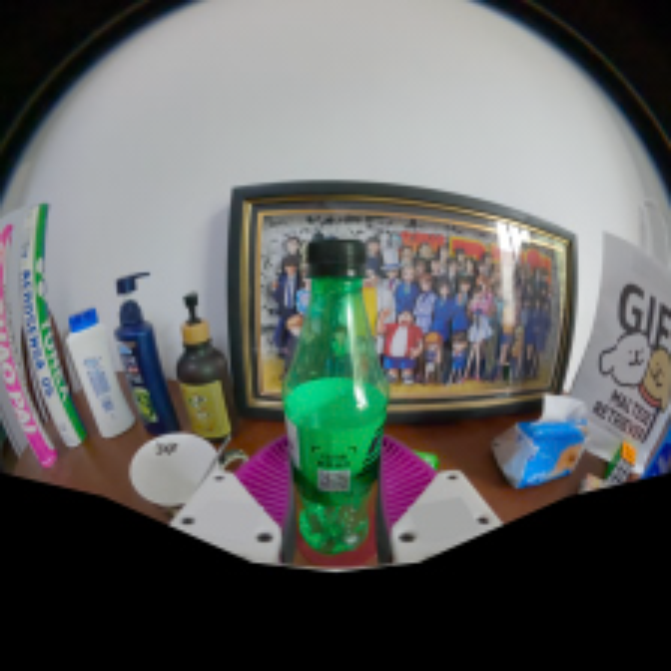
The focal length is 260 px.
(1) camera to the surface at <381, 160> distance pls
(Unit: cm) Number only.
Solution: 35.5
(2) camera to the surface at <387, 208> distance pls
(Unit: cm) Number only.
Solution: 33.5
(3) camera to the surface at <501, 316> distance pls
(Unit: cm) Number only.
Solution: 36.0
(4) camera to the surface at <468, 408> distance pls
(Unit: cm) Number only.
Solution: 37.1
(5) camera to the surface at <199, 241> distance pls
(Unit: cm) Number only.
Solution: 39.6
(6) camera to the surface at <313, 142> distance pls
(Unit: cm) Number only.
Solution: 34.5
